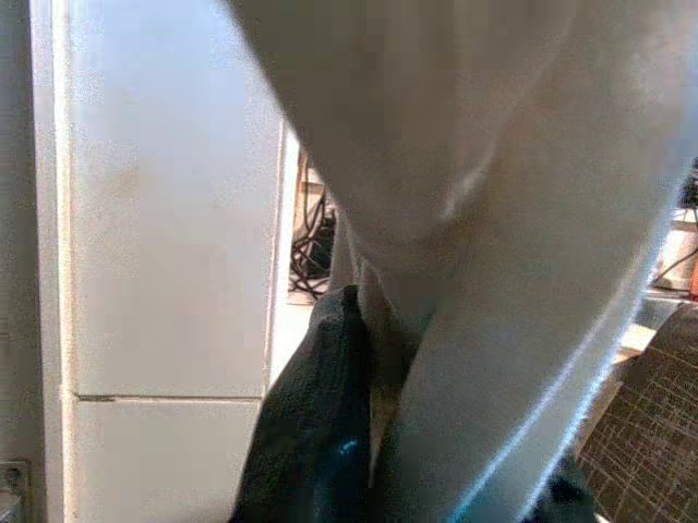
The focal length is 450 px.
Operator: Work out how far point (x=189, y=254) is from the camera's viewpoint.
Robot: approximately 0.303 meters
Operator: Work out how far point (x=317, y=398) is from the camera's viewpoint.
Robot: approximately 0.063 meters
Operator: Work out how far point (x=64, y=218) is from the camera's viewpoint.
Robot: approximately 0.278 meters
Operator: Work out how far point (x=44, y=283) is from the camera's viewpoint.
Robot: approximately 0.283 meters
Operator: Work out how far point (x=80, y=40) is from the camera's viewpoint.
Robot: approximately 0.258 meters
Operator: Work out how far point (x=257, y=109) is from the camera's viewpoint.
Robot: approximately 0.291 meters
